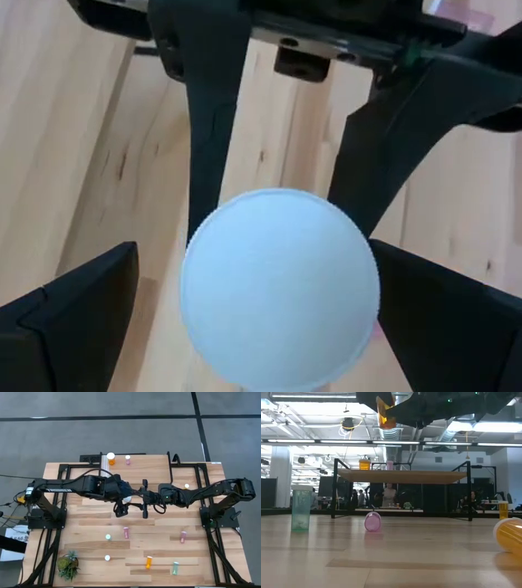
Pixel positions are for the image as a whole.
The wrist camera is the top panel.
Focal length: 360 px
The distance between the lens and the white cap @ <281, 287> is 3.1 in.
